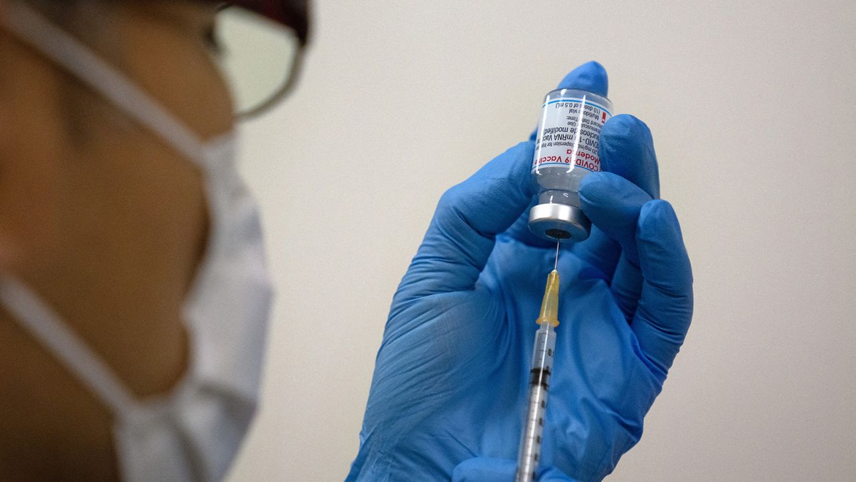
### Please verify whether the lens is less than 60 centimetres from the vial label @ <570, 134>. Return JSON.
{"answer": true}

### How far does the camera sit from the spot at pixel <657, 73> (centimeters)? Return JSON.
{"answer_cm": 43.1}

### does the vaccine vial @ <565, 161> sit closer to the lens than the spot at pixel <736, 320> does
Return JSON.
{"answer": true}

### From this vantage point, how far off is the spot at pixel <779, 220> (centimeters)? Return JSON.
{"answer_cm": 41.0}

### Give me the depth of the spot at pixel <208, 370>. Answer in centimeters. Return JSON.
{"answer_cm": 23.7}

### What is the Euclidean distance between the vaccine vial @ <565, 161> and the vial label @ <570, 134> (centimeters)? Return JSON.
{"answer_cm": 0.9}

